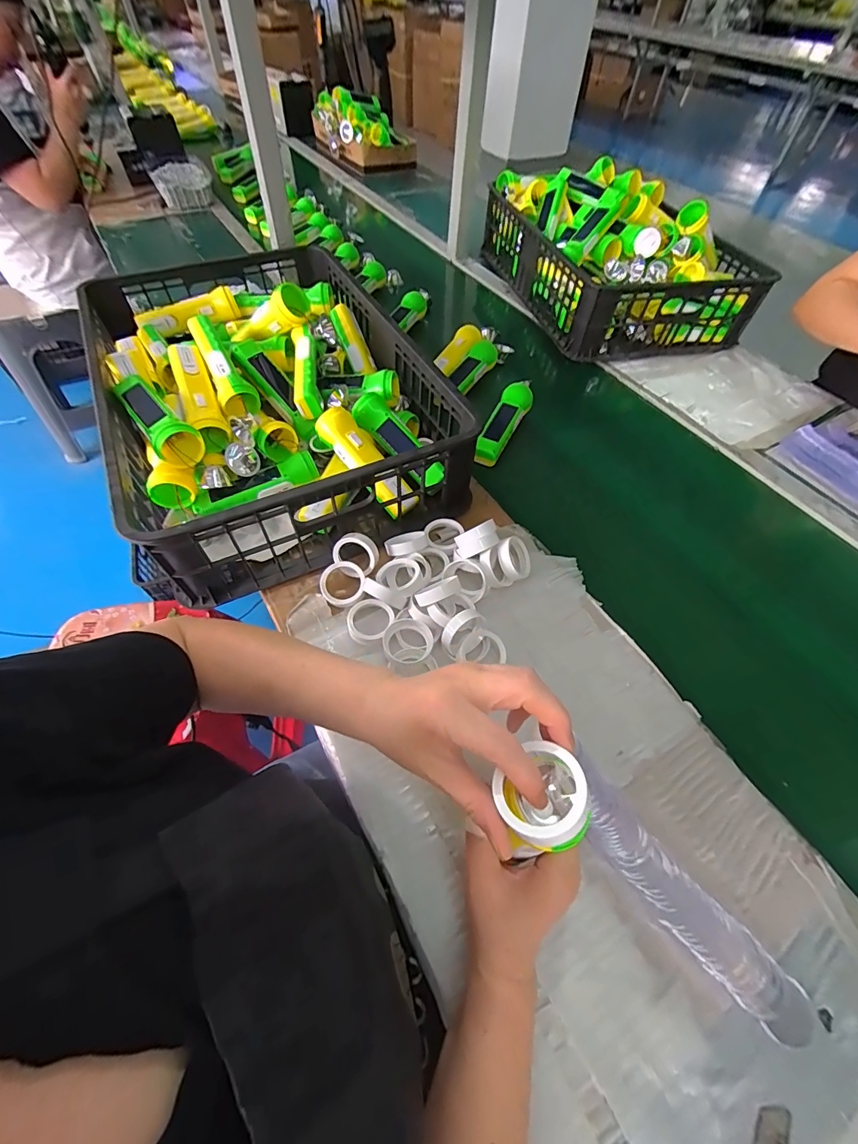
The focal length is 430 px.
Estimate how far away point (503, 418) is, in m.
0.673
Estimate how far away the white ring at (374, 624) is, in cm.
49.2
